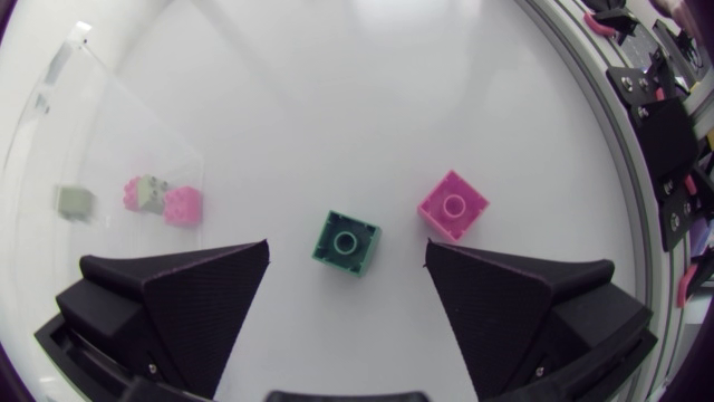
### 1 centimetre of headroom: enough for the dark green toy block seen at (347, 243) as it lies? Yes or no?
no

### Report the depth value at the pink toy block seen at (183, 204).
18.4 centimetres

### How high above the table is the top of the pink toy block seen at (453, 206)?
2.0 centimetres

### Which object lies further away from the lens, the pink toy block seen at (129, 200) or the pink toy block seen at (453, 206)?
the pink toy block seen at (129, 200)

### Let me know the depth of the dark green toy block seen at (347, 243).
15.0 centimetres

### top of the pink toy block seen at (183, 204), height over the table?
2.3 centimetres

